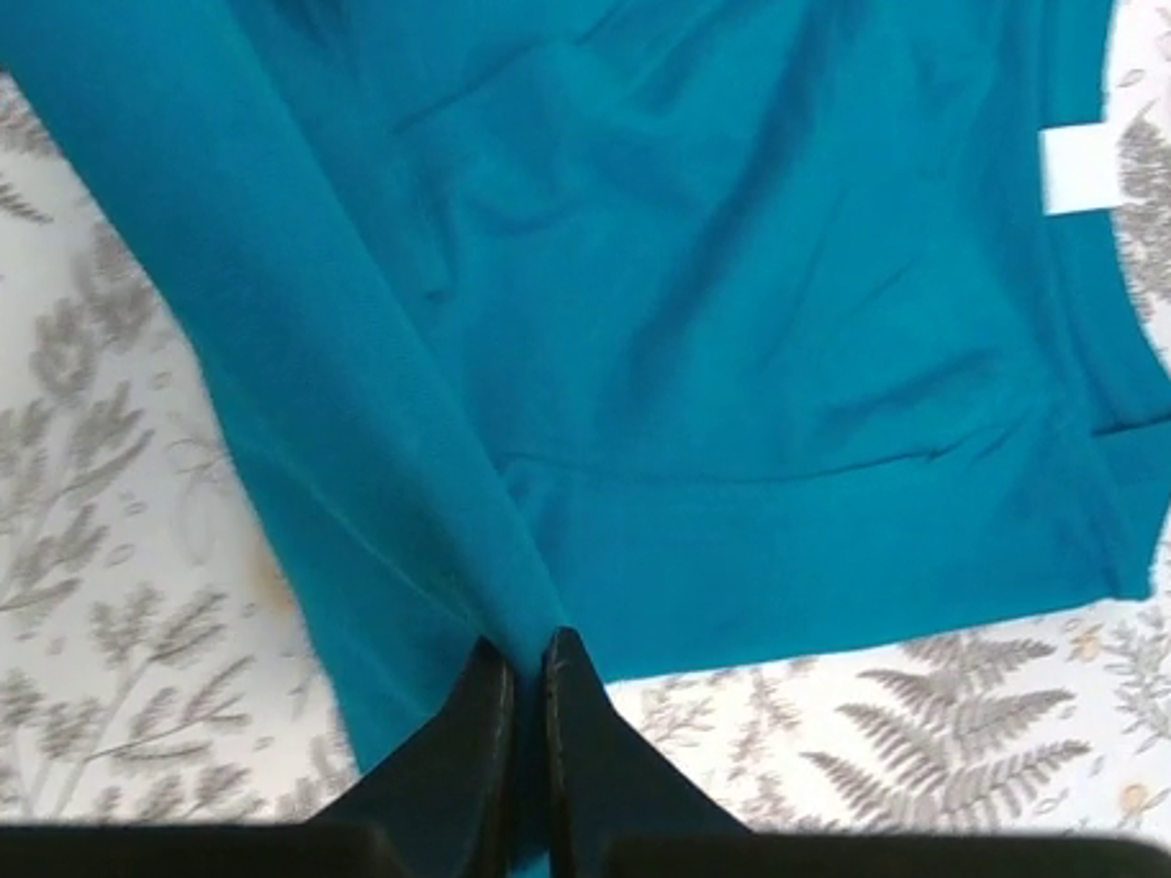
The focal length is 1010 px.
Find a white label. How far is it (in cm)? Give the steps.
Position in the image: (1082, 152)
Edge pixels: (1076, 127), (1084, 209)
Apparent size = sqrt((1084 - 1076)^2 + (209 - 127)^2) = 82 px
Physical size: about 2.5 cm
Depth = focal length * physical size / apparent size = 1010 * 2.5 / 82 = 30.8 cm
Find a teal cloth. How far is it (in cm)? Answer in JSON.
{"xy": [620, 278], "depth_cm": 28.4}
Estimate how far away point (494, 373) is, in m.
0.28
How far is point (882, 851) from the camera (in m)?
0.03
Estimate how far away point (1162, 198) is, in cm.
31.9
